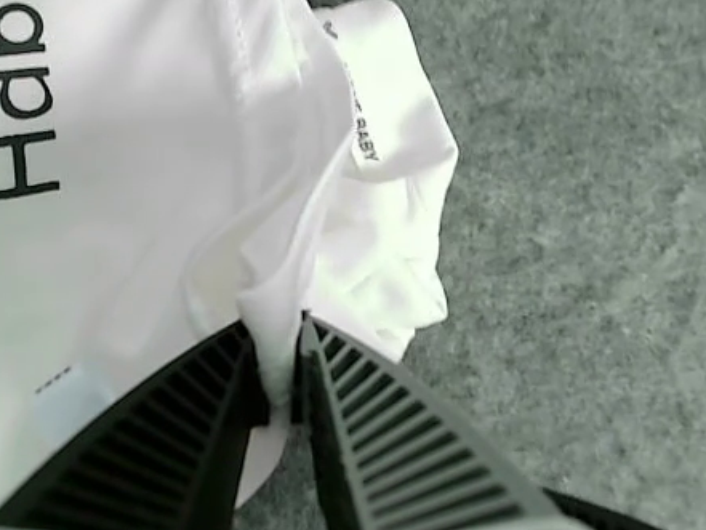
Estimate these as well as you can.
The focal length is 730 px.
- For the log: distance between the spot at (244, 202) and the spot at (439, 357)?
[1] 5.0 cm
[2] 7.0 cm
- 2
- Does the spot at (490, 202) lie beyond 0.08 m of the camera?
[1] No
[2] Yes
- 2
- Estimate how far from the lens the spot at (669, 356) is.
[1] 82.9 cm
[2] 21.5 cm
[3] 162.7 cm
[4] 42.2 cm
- 2
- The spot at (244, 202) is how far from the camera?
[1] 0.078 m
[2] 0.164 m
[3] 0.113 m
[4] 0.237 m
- 2
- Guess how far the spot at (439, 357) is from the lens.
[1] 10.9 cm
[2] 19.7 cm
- 2
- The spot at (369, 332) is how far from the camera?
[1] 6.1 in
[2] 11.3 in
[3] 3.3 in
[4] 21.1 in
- 1
